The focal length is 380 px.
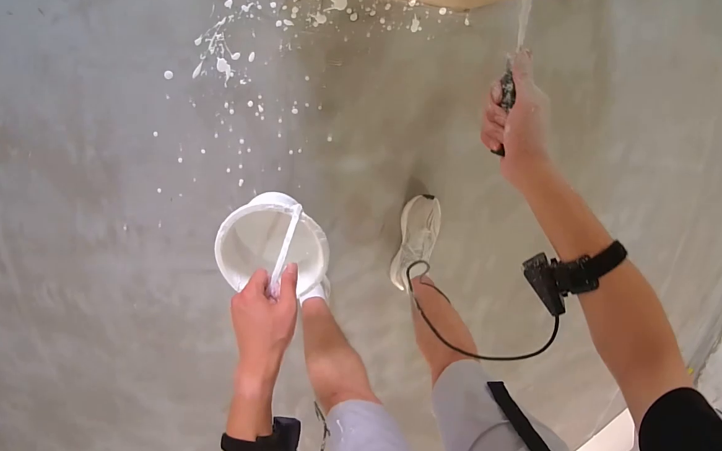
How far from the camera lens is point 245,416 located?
0.38m

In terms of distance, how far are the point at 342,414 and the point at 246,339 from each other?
282 mm

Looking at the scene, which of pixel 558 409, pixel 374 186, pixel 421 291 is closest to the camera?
pixel 421 291

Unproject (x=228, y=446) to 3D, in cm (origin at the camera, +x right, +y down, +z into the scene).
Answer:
(-16.2, 25.2, 36.7)

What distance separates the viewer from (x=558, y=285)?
0.36 m

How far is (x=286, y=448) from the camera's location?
0.40 m

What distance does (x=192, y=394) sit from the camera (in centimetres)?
116.8

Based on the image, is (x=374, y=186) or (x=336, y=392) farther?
(x=374, y=186)

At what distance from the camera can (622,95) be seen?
3.632 feet

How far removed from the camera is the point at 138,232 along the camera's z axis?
94.2cm

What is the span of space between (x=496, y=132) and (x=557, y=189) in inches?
3.62

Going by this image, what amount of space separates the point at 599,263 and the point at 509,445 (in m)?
0.34

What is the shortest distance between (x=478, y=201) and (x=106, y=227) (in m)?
1.12

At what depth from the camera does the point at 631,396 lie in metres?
0.28

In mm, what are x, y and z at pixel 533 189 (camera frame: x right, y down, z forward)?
(171, -36, 351)

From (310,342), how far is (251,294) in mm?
427

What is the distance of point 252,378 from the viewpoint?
0.40 m

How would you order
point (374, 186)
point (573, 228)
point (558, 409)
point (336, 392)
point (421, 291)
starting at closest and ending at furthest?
point (573, 228)
point (336, 392)
point (421, 291)
point (374, 186)
point (558, 409)

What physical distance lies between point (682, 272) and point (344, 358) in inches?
85.20

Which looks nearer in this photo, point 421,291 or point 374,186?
point 421,291

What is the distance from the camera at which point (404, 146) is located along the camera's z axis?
1018mm

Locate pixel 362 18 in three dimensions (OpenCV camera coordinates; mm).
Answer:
(-11, -509, 846)
